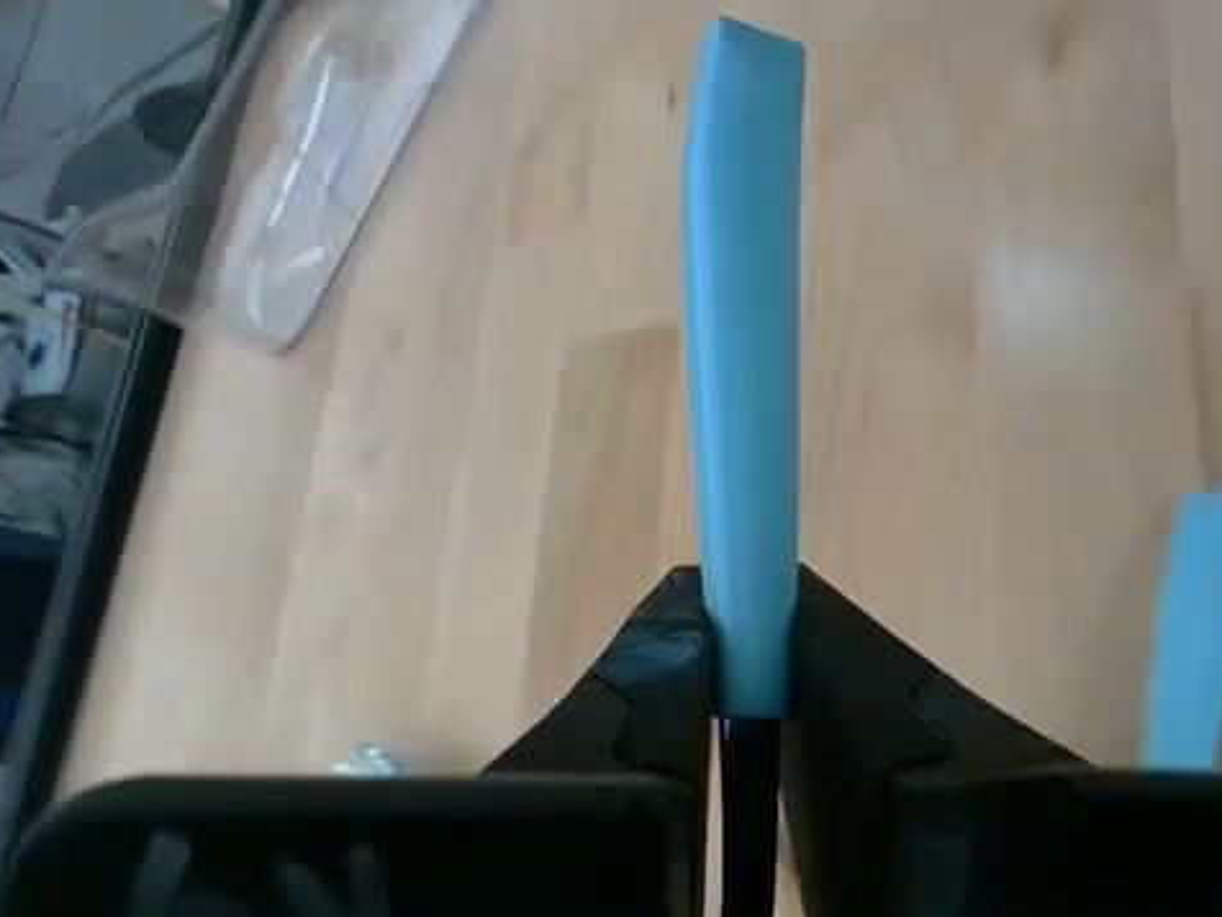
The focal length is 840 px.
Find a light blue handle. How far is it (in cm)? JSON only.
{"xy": [743, 163], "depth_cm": 10.5}
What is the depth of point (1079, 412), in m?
0.194
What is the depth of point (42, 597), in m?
2.116
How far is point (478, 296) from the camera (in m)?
0.338
